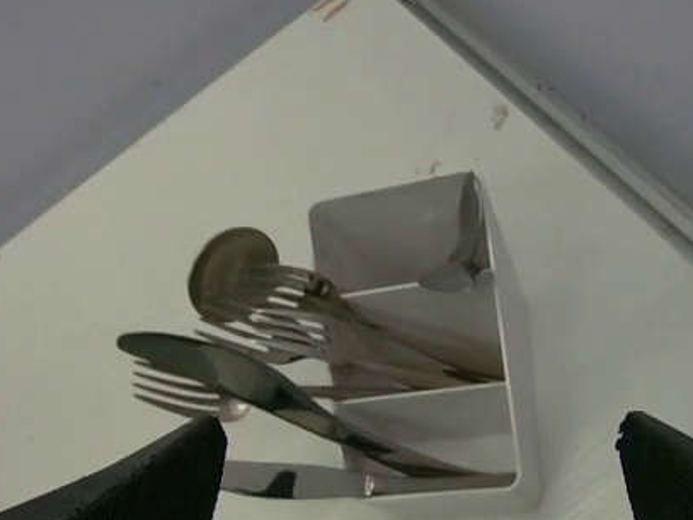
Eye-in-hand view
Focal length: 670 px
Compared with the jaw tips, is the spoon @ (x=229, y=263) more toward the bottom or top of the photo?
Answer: top
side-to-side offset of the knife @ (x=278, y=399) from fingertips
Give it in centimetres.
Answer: left: 6.9
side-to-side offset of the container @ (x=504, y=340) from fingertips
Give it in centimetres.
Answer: right: 3.7
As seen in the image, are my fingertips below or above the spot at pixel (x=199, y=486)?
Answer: above
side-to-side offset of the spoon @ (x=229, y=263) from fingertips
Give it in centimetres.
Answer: left: 9.3
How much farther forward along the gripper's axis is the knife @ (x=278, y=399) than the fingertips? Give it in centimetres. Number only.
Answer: 9.4
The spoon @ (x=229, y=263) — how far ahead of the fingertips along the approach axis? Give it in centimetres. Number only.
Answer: 14.4
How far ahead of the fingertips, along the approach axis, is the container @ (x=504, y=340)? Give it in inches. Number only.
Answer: 4.8
